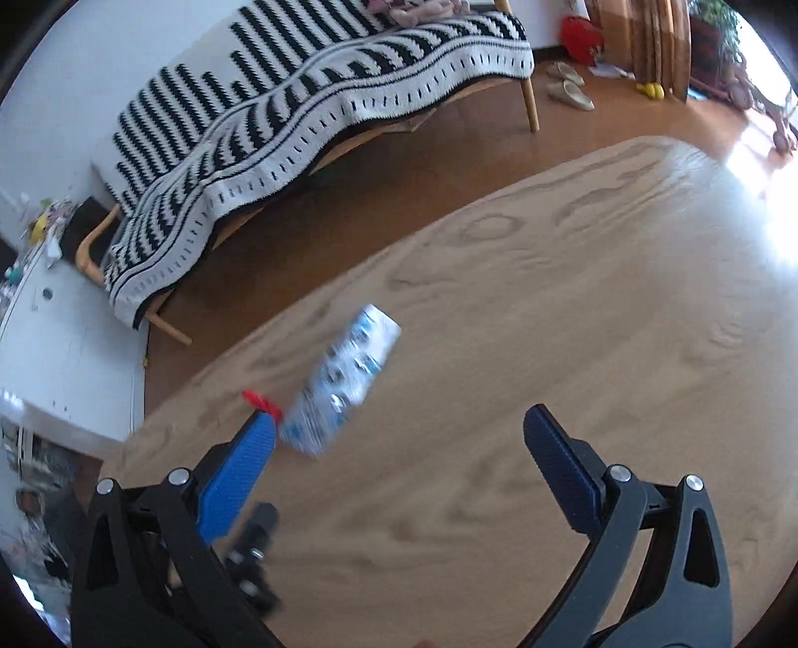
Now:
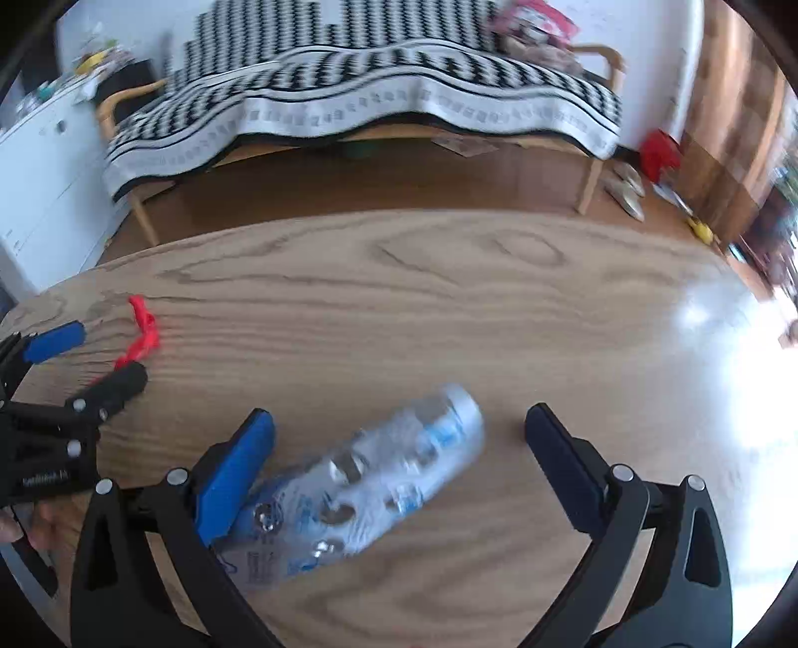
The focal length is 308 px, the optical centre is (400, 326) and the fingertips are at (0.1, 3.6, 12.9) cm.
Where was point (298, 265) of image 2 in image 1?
[348, 318]
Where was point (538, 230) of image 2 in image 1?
[493, 208]
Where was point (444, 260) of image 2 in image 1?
[438, 267]
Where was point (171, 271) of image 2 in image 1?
[256, 361]
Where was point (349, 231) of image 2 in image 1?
[368, 276]
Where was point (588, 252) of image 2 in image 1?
[535, 205]
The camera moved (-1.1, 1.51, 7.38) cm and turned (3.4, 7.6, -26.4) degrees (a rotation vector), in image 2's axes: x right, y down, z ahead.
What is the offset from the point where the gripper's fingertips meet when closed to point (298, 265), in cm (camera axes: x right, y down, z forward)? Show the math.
Same point in image 1: (348, 318)
Lens distortion: too large to triangulate
Estimated depth ~ 16.4 cm
Right of the camera ~ -5.8 cm
Down from the camera ~ -3.5 cm
From the fingertips = (right, down, depth) - fingertips = (-5.8, -3.5, 16.4) - (0.1, 3.6, 12.9) = (-5.9, -7.1, 3.5) cm
Between the fingers? no
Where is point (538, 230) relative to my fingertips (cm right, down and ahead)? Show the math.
Same point in image 1: (493, 208)
Lens distortion: significant, but it mostly cancels in the depth
Corrected for the turn = (493, 208) rotated by (-3.4, -7.6, 26.4) degrees = (486, 273)
Disparity in x = 486 - 538 = -52 px
Pixels from centre = 486 - 400 = 86 px
Depth = (focal length * move right - pixels from centre * move ahead) / disparity = (308 * (-1.1) - 86 * 7.38) / (-52) = (-338.8 - 634.68) / (-52) = -973.48 / (-52) = 18.7 cm
Right of the camera ~ 9.4 cm
Down from the camera ~ -6.6 cm
From the fingertips = (right, down, depth) - fingertips = (9.4, -6.6, 18.7) - (0.1, 3.6, 12.9) = (9.3, -10.2, 5.8) cm
Between the fingers? no
